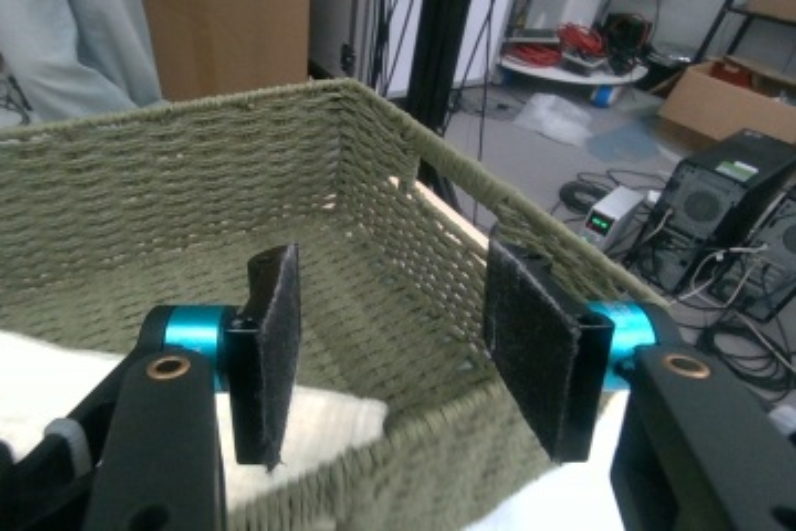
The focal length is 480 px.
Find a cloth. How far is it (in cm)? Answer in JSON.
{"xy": [74, 43], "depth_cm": 113.4}
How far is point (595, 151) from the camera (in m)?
2.052
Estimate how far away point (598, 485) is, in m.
0.258
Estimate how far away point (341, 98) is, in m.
0.351
